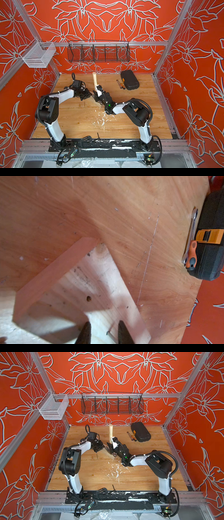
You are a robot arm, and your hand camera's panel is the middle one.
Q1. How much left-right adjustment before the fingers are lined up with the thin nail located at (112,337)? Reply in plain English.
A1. Around 9 mm to the right.

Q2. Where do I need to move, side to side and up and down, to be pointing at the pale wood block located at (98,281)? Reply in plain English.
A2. Jog 5 mm to the left and 35 mm up.

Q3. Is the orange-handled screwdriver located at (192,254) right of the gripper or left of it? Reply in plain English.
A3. Right, I think.

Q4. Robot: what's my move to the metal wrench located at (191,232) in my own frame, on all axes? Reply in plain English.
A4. 248 mm to the right, 34 mm up and 246 mm forward from the fingertips.

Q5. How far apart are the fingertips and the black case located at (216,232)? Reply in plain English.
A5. Something like 399 mm.

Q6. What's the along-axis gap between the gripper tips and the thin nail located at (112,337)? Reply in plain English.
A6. 12 mm.

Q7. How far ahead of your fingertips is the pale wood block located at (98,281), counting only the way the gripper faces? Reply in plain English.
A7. Still 15 mm.

